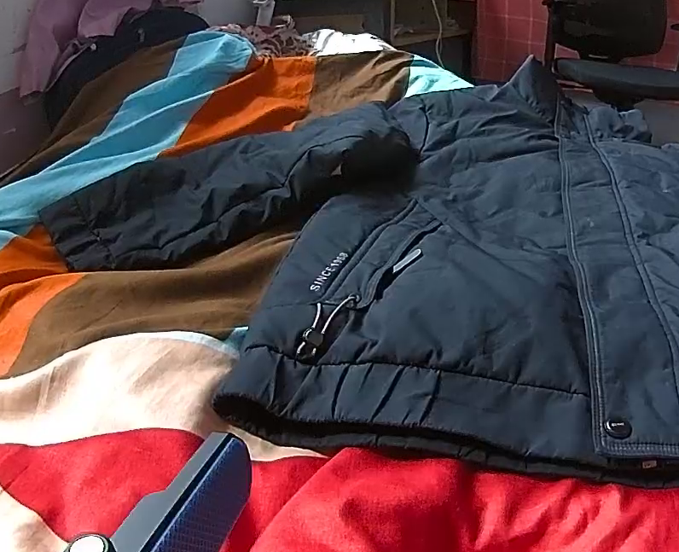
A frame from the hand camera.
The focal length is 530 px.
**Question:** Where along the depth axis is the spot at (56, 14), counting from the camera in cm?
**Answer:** 71.5 centimeters

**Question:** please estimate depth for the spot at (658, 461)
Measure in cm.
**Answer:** 21.8 centimeters

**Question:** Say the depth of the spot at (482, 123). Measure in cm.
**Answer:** 61.1 centimeters

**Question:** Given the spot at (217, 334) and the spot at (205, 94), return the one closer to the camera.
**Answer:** the spot at (217, 334)

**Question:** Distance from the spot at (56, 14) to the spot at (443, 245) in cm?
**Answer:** 80.6 centimeters

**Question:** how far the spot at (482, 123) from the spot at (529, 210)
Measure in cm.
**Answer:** 22.0 centimeters

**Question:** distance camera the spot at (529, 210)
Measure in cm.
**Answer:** 43.5 centimeters

